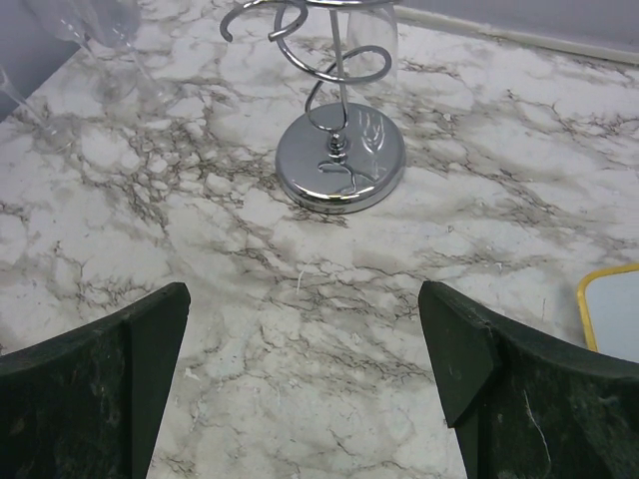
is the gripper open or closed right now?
open
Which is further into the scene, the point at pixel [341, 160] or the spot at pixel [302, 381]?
The point at pixel [341, 160]
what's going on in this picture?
two dark gripper fingers reach over a marble-patterned surface with a shiny metal stand with a spiral on it, some clear stemmed glasses and a white thing with a yellow edge.
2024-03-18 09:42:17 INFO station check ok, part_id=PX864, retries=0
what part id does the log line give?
PX864
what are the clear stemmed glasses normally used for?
they're for drinking things like wine.
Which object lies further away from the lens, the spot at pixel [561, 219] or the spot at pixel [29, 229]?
The spot at pixel [29, 229]
